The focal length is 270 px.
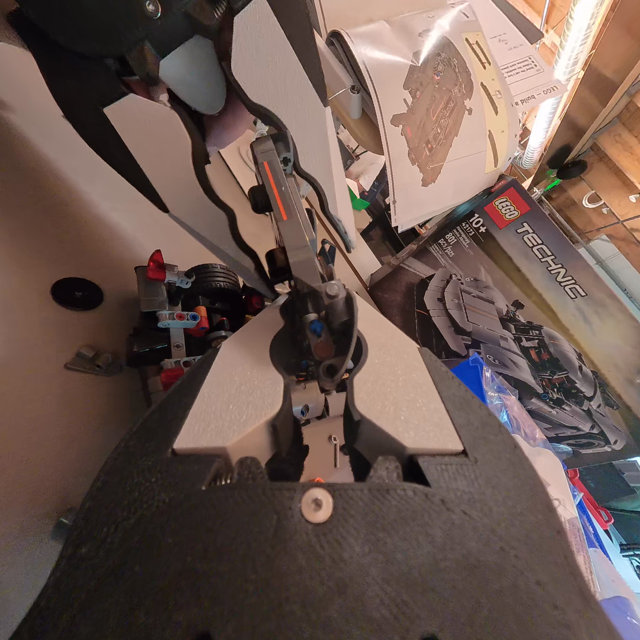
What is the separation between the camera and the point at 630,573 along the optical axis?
1.967 meters

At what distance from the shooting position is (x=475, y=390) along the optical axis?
0.303m

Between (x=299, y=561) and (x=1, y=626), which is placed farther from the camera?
(x=1, y=626)

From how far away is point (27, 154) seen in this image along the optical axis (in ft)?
0.620

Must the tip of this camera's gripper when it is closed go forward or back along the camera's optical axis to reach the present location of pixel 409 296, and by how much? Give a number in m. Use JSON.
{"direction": "forward", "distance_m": 0.308}

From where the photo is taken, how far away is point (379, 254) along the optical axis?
1255mm

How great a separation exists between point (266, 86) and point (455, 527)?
15.1cm

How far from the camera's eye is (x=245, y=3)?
9.8cm

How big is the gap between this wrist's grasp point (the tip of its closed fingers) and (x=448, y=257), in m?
0.343

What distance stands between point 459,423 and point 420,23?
45.5 cm

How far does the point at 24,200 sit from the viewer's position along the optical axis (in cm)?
17.1

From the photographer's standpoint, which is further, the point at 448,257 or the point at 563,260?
the point at 448,257

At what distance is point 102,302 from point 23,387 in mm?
60

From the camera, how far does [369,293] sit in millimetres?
502

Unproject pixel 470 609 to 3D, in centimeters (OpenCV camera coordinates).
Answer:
(2.2, 4.2, 3.9)

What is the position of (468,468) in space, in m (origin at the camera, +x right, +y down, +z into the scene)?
(0.033, 0.033, 0.059)

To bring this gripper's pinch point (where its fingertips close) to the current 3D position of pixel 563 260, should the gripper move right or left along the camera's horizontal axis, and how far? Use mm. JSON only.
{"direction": "right", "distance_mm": 314}

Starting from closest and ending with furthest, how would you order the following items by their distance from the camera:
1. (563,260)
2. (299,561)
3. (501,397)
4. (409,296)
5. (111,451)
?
(299,561) < (111,451) < (501,397) < (563,260) < (409,296)

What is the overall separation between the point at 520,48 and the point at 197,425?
58.5cm

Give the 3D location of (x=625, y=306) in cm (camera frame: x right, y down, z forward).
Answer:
(36.8, -1.7, 32.3)

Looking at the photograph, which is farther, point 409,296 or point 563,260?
point 409,296

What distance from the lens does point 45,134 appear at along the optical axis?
0.677 feet

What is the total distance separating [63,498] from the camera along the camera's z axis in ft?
0.387

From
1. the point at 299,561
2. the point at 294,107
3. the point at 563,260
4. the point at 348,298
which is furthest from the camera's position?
the point at 563,260

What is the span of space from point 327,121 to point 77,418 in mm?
185

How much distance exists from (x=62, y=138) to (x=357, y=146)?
2.201 metres

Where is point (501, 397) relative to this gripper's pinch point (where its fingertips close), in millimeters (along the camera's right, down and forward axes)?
(190, 96, 129)
